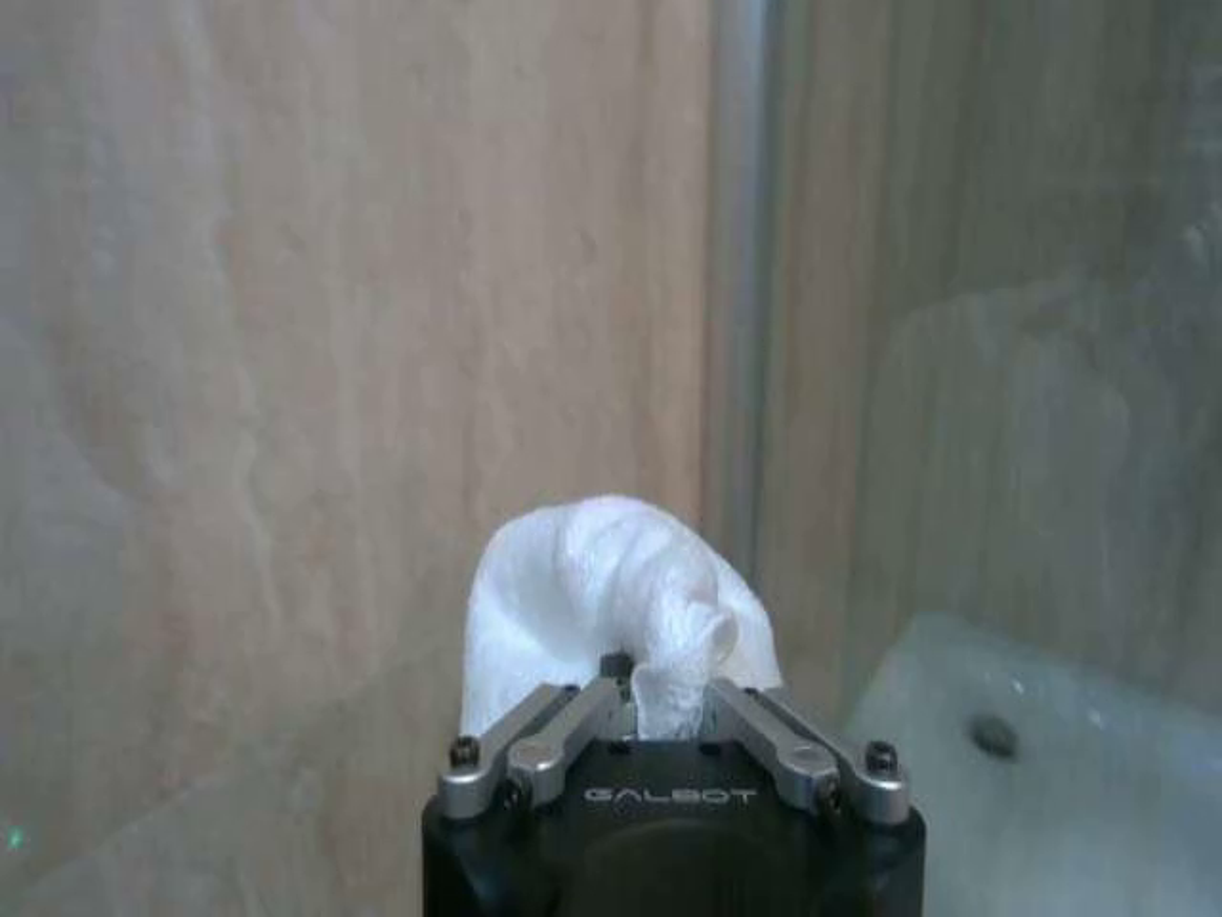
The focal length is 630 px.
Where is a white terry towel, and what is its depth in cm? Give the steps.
Pixel: (583, 581)
Edge pixels: (469, 614), (769, 621)
Size in the image = sqrt((769 - 469)^2 + (621 - 614)^2) = 300 px
True size ≈ 10.8 cm
Distance from the camera = focal length * true size / size in the image = 630 * 10.8 / 300 = 22.7 cm
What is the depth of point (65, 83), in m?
0.210
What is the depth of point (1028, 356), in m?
0.407
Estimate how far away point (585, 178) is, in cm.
40.0
